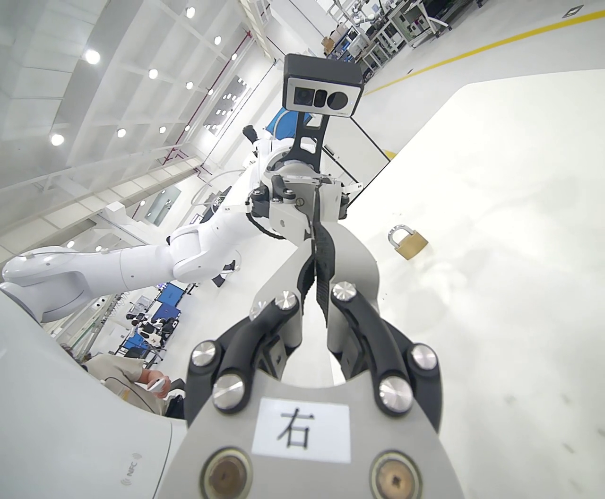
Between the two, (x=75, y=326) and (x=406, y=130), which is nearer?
(x=406, y=130)

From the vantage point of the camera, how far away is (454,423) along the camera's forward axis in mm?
202

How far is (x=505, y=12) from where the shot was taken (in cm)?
215.3

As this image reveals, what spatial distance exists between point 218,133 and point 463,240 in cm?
680.2

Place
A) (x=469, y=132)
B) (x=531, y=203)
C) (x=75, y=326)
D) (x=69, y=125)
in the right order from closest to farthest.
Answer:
(x=531, y=203) < (x=469, y=132) < (x=69, y=125) < (x=75, y=326)

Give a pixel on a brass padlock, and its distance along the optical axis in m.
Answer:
[408,241], 0.359 m

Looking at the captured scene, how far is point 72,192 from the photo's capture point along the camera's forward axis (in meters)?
3.700

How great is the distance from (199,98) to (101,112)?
8.920 ft

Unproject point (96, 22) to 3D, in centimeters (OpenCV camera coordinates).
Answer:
(-254.6, -260.1, 229.0)

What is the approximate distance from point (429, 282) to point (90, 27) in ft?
13.987

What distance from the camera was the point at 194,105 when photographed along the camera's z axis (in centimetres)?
564.8

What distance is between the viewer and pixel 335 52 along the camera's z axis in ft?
15.858

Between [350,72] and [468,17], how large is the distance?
4.793m

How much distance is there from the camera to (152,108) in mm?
4522

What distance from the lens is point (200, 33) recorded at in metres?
4.150

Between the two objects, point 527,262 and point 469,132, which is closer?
point 527,262

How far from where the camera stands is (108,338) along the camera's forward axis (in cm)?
434.5

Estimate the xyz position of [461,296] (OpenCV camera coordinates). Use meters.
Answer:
(0.189, 0.072, 0.270)
